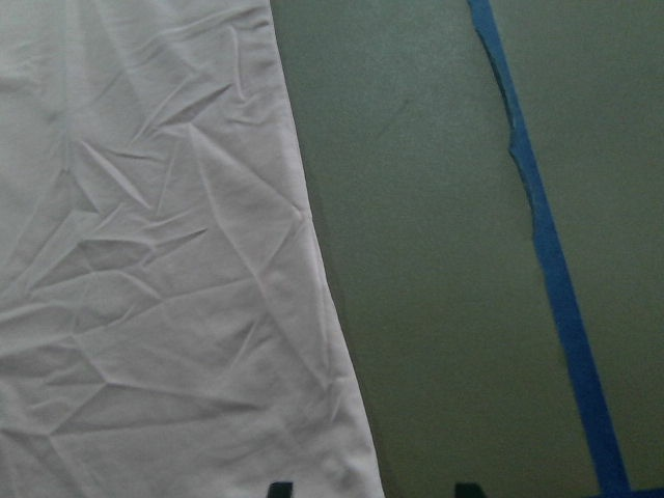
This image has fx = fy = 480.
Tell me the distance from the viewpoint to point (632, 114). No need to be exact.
8 in

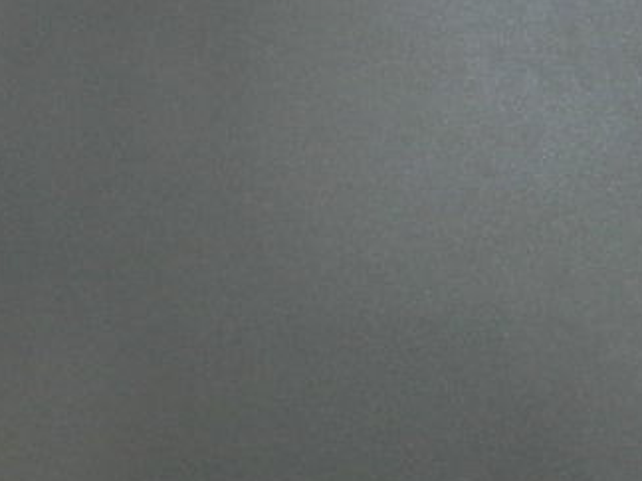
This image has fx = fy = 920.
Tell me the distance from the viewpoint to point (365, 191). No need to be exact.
12 in

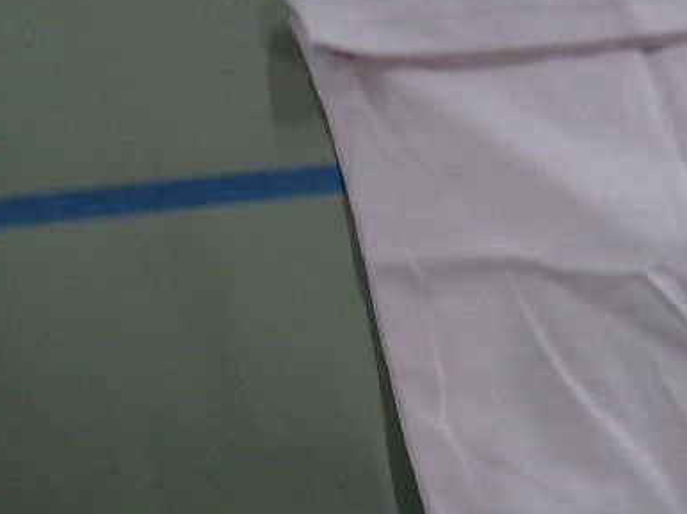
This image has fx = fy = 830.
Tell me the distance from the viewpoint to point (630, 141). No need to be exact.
10 in

